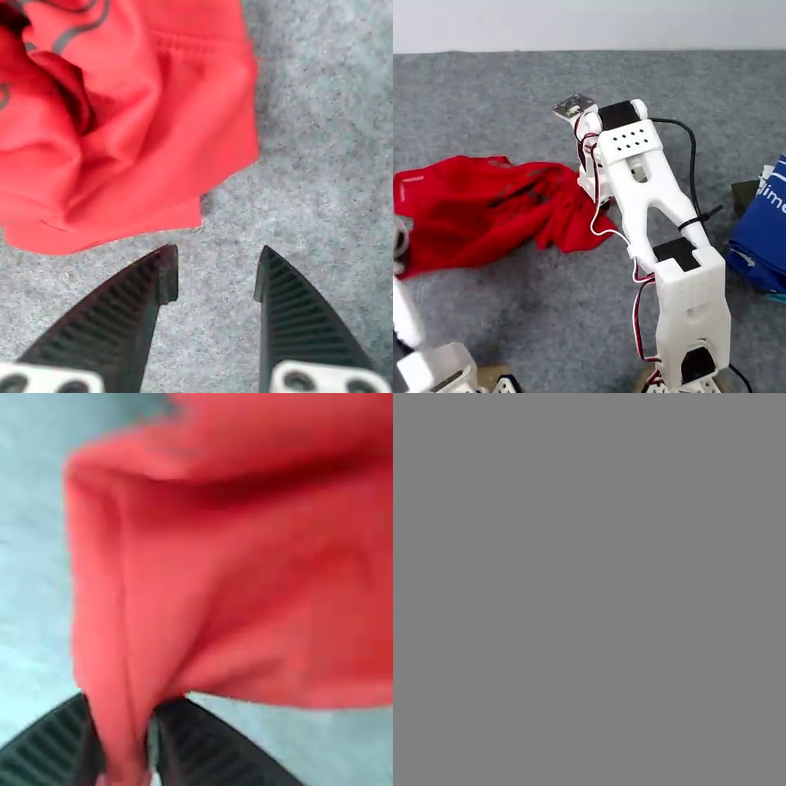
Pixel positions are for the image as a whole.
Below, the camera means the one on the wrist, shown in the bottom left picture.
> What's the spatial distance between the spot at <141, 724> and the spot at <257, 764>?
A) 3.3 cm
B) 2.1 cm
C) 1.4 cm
A) 3.3 cm
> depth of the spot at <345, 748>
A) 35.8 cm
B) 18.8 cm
B) 18.8 cm
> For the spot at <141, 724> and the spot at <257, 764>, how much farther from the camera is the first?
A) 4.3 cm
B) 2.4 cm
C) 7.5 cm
B) 2.4 cm
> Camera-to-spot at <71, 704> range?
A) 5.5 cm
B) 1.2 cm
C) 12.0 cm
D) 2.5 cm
C) 12.0 cm
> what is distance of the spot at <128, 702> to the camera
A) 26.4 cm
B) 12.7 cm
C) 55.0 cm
B) 12.7 cm
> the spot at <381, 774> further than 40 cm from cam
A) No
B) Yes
A) No
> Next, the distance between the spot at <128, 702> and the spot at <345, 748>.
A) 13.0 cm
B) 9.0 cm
B) 9.0 cm
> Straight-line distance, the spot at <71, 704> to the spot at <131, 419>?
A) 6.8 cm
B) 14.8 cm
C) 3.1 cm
A) 6.8 cm
